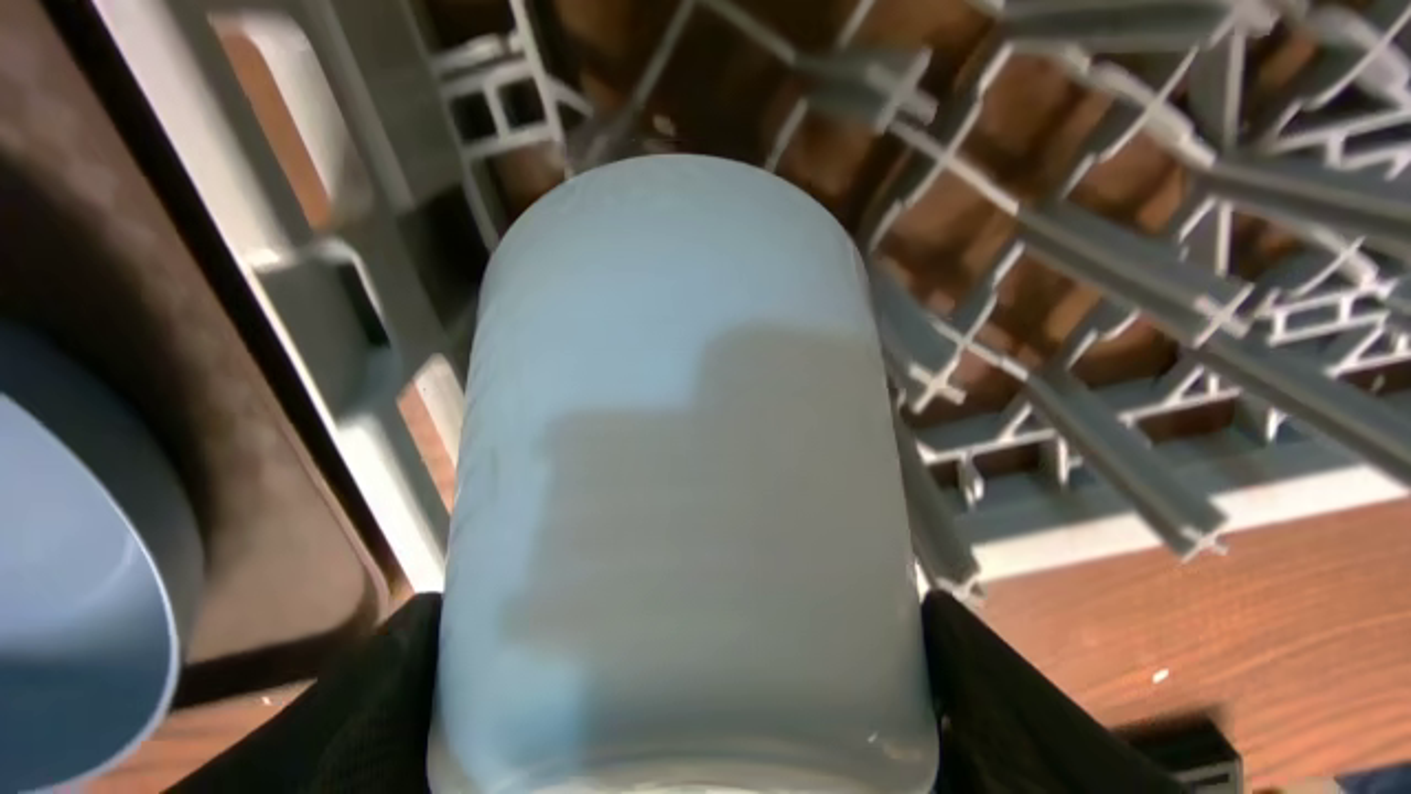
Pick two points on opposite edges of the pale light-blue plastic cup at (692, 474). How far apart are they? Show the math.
Physical span ≈ 5.6 cm
Opposite edges: (459, 474), (900, 474)
Span in pixels = 900 - 459 = 441 px
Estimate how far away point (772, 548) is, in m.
0.07
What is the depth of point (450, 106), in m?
0.18
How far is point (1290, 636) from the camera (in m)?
0.29
